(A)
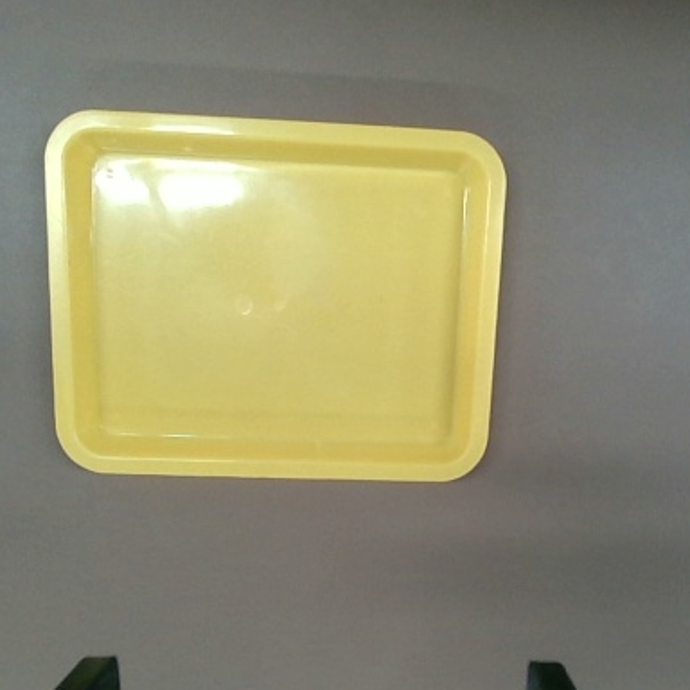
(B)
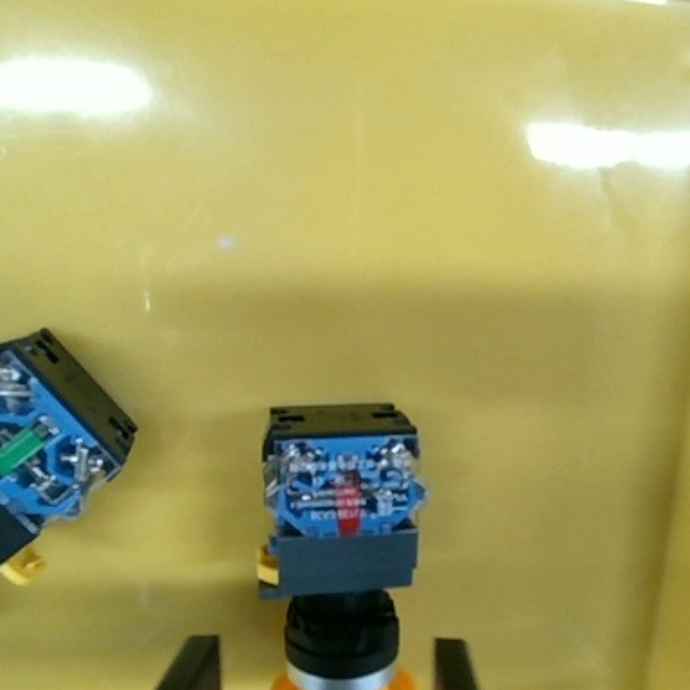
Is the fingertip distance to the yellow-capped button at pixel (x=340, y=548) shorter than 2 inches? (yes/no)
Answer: yes
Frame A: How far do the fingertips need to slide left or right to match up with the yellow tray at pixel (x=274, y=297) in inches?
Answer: Best guess: 2.6 inches left.
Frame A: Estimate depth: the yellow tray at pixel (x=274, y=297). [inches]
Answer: Somewhere near 21.4 inches.
